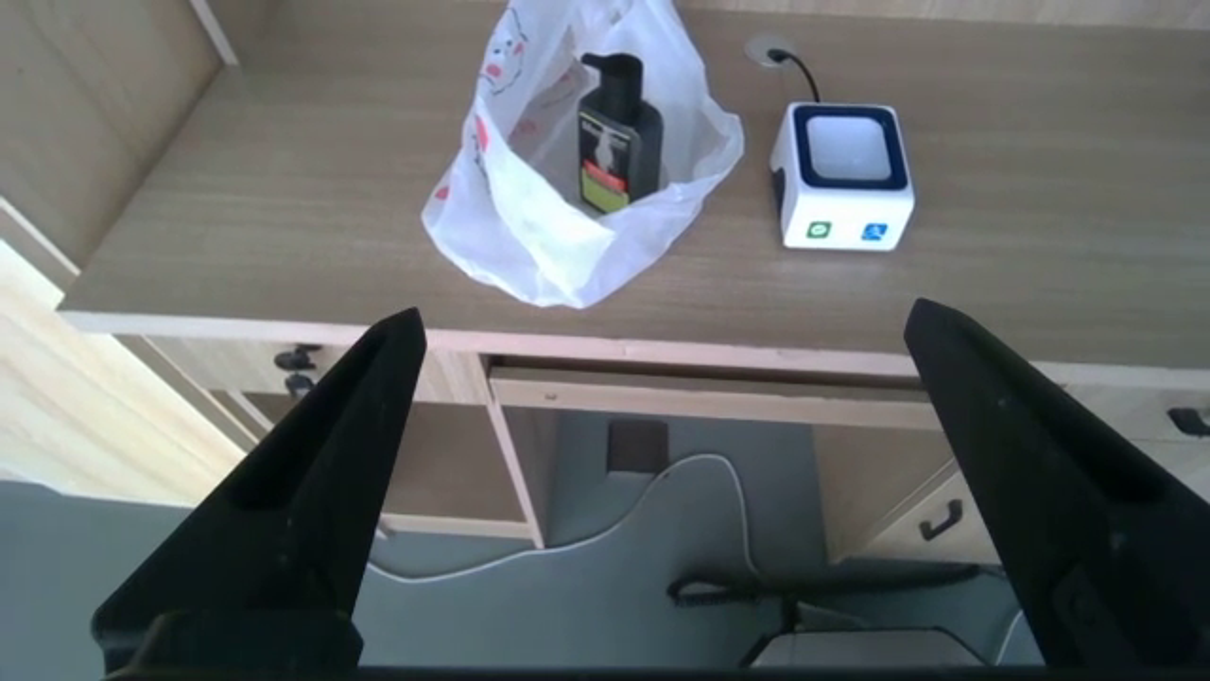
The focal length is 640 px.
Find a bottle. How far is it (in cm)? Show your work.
Location: (619, 120)
Endpoints: (579, 133), (662, 133)
Size in the image = 662 - 579 = 83 px
Real size ≈ 6.3 cm
Depth = focal length · real size / size in the image = 640 · 6.3 / 83 = 48.6 cm
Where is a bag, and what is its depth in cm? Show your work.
Location: (511, 226)
Endpoints: (473, 102), (708, 193)
Size in the image = √((708 - 473)² + (193 - 102)²) = 252 px
Real size ≈ 17.2 cm
Depth = focal length · real size / size in the image = 640 · 17.2 / 252 = 43.7 cm
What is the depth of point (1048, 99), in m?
0.629
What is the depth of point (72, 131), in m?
0.504
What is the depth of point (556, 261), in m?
0.429
